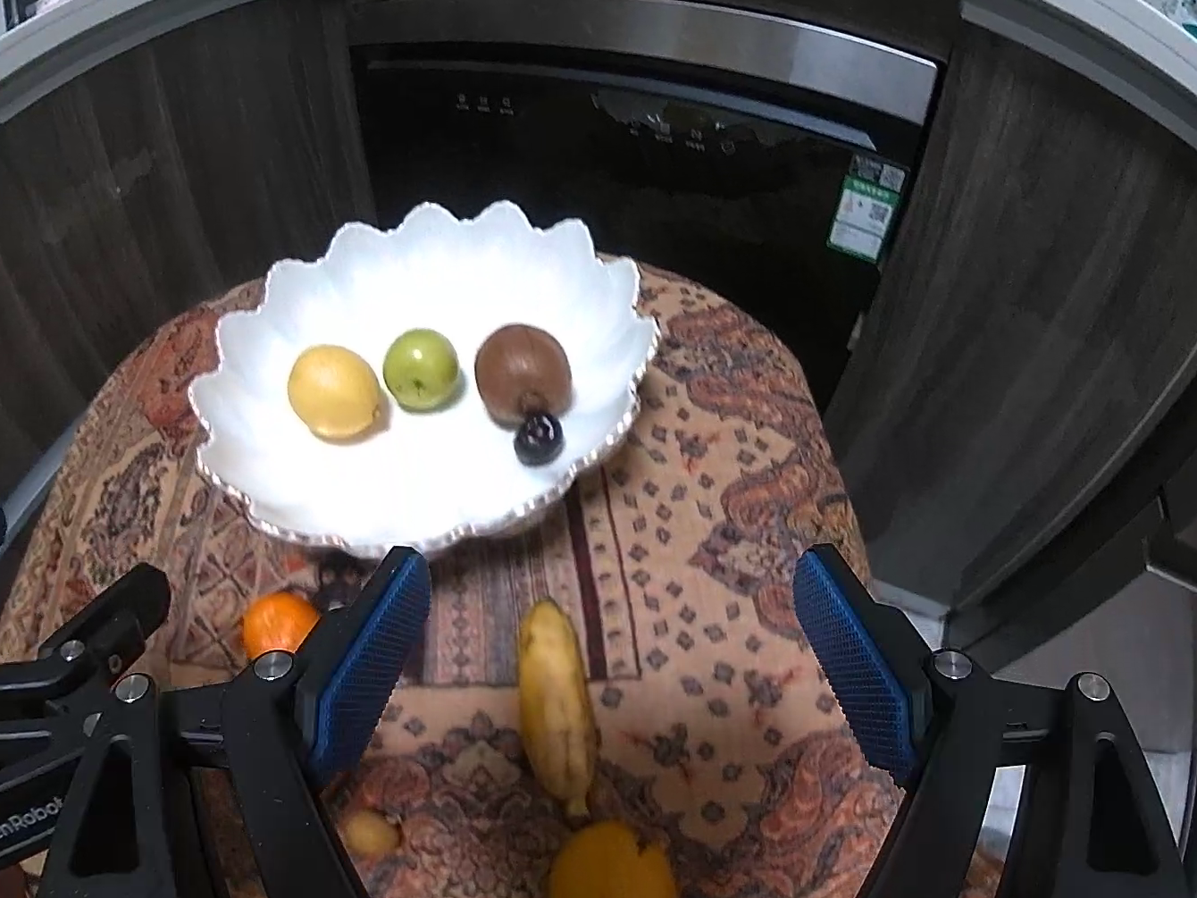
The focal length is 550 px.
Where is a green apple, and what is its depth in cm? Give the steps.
Position in the image: (422, 364)
Edges: (421, 329), (421, 410)
Apparent size = 410 - 329 = 81 px
Real size ~ 5.0 cm
Distance = focal length * real size / apparent size = 550 * 5.0 / 81 = 34.0 cm
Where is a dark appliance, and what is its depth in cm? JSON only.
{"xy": [744, 155], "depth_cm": 40.5}
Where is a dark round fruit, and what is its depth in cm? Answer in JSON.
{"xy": [540, 436], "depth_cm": 29.7}
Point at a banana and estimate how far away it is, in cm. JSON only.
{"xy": [556, 707], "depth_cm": 20.4}
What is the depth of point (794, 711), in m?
0.221
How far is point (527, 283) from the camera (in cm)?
38.7
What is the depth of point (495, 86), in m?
0.458
